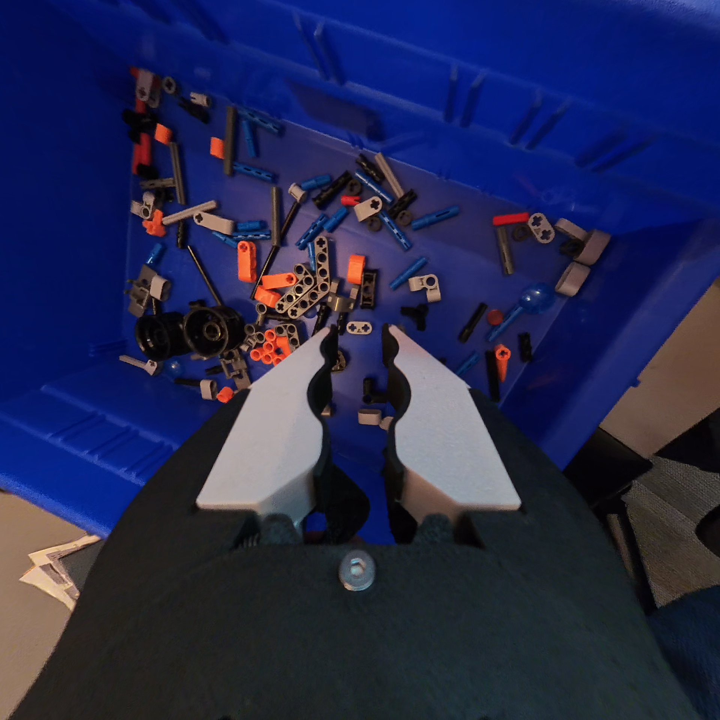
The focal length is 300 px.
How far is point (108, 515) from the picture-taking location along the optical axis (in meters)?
0.143

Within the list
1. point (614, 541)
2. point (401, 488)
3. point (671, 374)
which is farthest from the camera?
point (614, 541)

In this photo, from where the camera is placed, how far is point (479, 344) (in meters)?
0.175

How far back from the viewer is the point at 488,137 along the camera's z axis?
10.5 cm

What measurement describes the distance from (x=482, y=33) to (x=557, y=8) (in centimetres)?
1.6

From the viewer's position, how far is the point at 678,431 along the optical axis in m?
0.168

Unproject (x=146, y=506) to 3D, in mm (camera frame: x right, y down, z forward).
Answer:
(-44, 30, 62)

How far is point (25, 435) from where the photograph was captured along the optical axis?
0.526 feet

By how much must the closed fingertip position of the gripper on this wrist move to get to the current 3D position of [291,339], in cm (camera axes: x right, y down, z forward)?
(-4.4, 0.2, 4.1)

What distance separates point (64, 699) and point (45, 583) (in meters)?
0.625

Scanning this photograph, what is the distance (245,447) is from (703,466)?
0.500m

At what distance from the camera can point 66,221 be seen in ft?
0.541

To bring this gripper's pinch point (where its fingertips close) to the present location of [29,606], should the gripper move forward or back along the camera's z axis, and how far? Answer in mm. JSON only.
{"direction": "forward", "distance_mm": 322}

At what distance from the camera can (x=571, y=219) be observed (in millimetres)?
141

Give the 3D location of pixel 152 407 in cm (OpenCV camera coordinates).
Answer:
(-13.8, 3.2, 20.2)

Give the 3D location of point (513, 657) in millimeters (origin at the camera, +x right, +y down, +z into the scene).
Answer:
(21, 40, 41)

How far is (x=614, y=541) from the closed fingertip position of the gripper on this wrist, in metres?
0.240

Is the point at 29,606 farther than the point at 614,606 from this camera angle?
Yes

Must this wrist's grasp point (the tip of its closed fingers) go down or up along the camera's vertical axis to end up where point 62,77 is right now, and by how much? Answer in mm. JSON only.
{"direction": "up", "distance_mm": 116}

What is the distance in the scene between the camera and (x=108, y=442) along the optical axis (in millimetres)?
171

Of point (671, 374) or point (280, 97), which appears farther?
point (671, 374)

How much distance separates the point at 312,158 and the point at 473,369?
148 mm

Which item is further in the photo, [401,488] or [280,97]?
[280,97]

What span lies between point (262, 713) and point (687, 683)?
253mm

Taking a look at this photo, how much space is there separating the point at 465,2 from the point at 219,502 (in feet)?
0.384

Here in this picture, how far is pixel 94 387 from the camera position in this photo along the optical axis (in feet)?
0.653

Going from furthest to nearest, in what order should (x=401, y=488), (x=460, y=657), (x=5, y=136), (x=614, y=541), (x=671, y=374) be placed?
(x=614, y=541) > (x=671, y=374) > (x=5, y=136) > (x=401, y=488) > (x=460, y=657)
